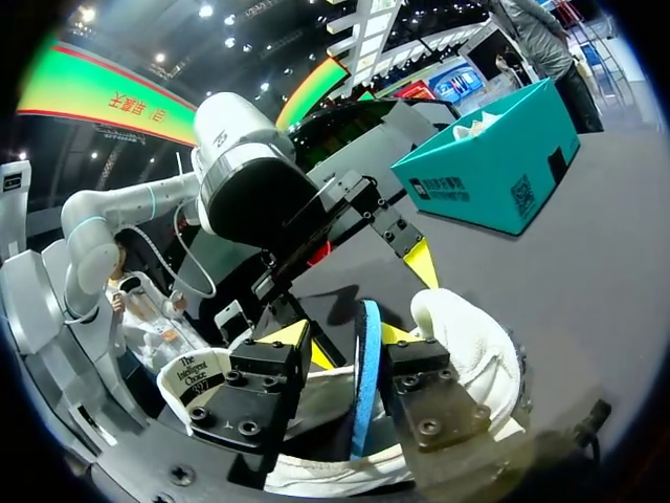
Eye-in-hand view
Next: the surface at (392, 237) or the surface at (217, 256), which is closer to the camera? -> the surface at (392, 237)
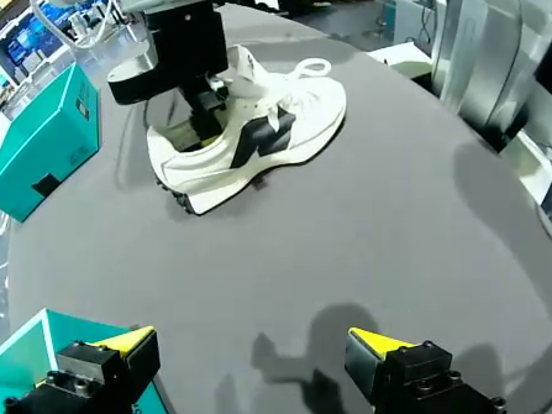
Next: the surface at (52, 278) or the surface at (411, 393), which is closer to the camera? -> the surface at (411, 393)
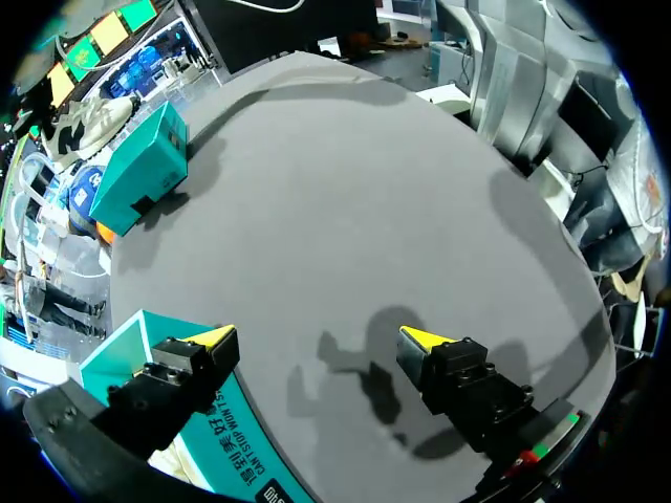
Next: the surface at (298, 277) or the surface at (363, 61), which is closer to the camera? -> the surface at (298, 277)
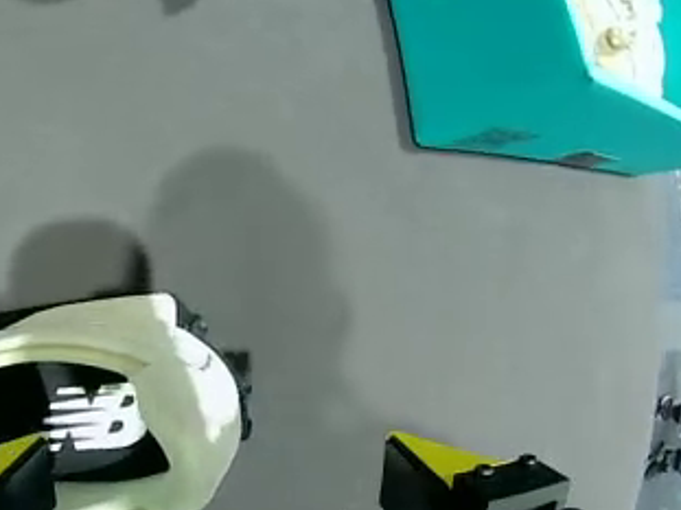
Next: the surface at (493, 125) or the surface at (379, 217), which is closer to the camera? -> the surface at (493, 125)
